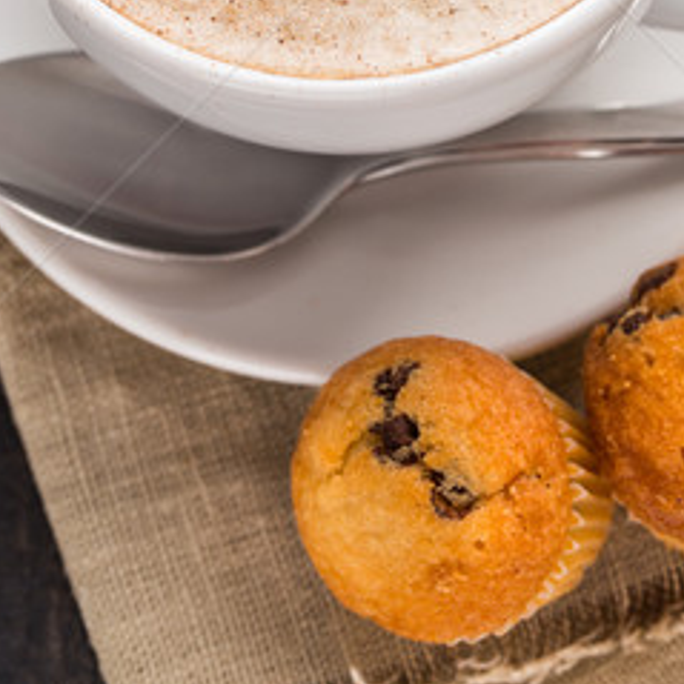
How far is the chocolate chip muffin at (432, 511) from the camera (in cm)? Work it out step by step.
Endpoints: (291, 499), (612, 501)
True size: about 4.4 cm
Apparent size = sqrt((612 - 291)^2 + (501 - 499)^2) = 321 px
Focal length: about 3730 px
Distance from the camera = focal length * true size / apparent size = 3730 * 4.4 / 321 = 51.1 cm
